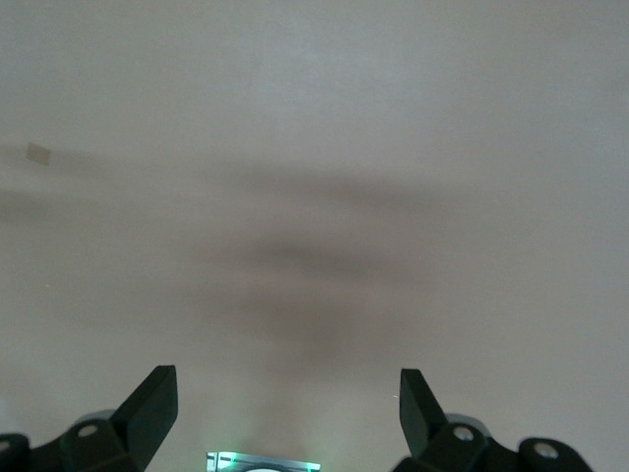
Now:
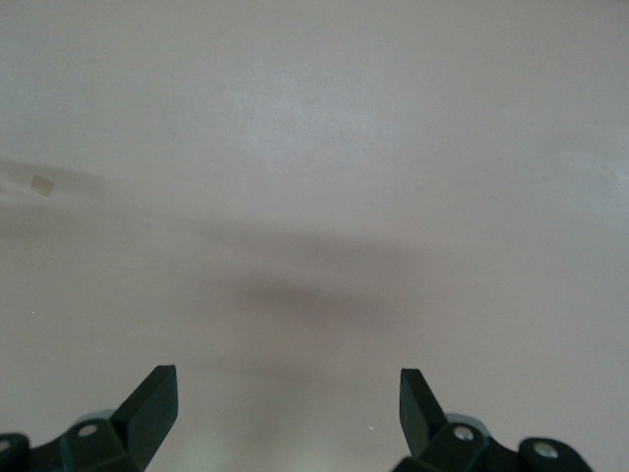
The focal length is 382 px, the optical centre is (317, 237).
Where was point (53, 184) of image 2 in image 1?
[50, 151]
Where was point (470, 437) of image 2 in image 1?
on the gripper
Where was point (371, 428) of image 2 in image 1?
[395, 396]
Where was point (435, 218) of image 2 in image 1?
[470, 178]
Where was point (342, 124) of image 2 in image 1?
[363, 71]
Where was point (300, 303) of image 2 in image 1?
[319, 272]
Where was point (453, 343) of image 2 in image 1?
[485, 313]
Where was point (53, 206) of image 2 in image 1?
[53, 176]
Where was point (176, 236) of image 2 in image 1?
[184, 204]
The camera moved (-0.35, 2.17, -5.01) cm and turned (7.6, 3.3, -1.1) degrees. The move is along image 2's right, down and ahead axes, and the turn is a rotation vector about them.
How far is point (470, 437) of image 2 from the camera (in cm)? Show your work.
Match in image 1: it moves with the camera, so can't triangulate
Depth ≈ 10.1 cm
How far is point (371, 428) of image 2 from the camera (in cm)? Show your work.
Match in image 1: (395, 396)
Lens distortion: small
Corrected for the turn = (395, 396) rotated by (-7.6, -3.3, 1.1) degrees = (373, 459)
Shift in y = 459 - 428 = 31 px
Pixels from centre = 459 - 237 = 222 px
Depth = (focal length * move down - pixels from centre * move ahead) / shift = (382 * 2.17 - 222 * (-5.01)) / 31 = (828.94 - (-1112.22)) / 31 = 1941.16 / 31 = 62.6 cm
